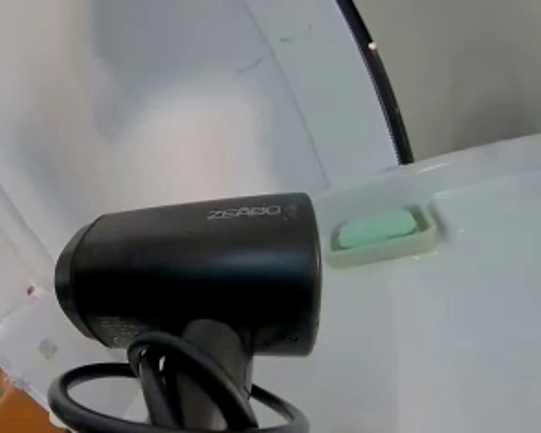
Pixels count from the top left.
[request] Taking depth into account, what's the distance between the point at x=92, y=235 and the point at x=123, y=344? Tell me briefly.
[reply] The point at x=92, y=235 and the point at x=123, y=344 sit about 2.0 inches from each other.
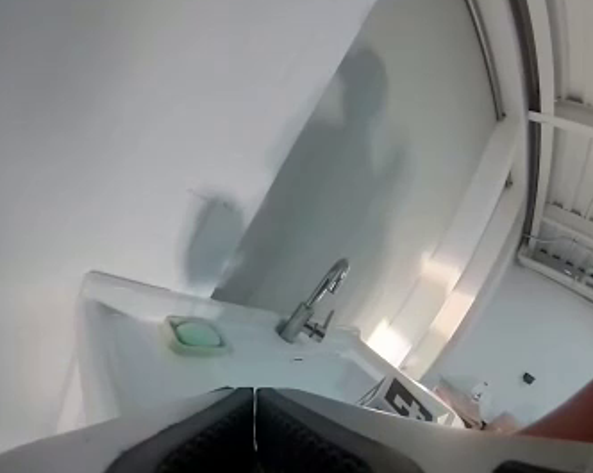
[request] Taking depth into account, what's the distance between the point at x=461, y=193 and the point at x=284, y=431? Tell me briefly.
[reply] The point at x=461, y=193 and the point at x=284, y=431 sit about 80.4 inches from each other.
